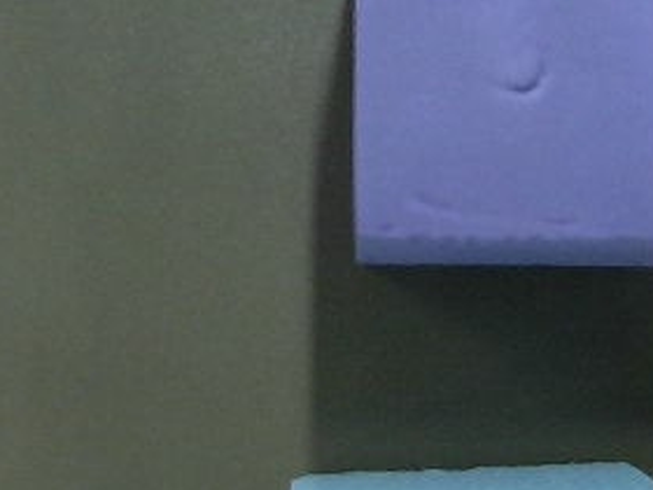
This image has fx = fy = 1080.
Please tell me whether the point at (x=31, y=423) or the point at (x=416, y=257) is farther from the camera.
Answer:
The point at (x=31, y=423)
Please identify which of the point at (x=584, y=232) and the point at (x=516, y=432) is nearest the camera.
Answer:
The point at (x=584, y=232)
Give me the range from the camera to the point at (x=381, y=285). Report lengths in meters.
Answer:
0.194 metres
